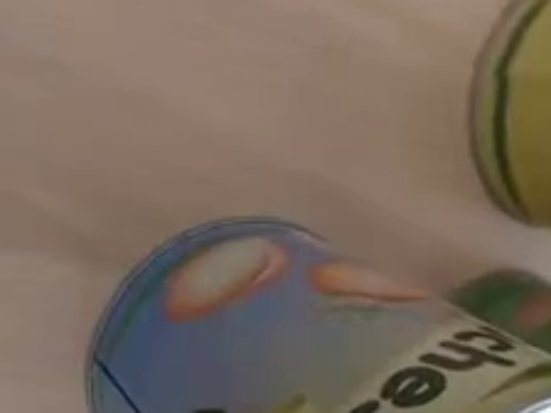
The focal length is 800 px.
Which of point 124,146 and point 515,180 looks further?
point 515,180

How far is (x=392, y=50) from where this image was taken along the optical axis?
0.19m

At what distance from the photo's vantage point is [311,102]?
18.7 centimetres

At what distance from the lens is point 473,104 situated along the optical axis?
0.20m

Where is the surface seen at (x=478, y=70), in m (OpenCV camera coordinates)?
(0.052, -0.035, 0.202)

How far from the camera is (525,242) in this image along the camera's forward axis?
8.85 inches

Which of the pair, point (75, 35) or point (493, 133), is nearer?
point (75, 35)

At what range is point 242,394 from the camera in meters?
0.13

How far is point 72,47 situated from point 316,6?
0.172 feet

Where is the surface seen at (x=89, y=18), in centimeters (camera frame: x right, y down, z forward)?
(-3.4, -3.5, 16.4)

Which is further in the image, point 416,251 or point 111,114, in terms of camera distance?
point 416,251

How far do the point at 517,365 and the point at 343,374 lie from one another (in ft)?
0.09

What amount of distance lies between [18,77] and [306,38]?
0.06 m

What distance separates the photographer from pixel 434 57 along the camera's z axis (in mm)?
199

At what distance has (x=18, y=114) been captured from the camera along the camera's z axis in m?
0.16

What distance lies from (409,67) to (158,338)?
0.09 meters

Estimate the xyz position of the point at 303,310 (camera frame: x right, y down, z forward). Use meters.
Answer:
(0.005, 0.018, 0.136)

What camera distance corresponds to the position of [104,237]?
0.567 ft

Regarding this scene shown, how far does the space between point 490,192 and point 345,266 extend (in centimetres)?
7.4

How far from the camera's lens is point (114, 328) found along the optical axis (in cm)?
17.0
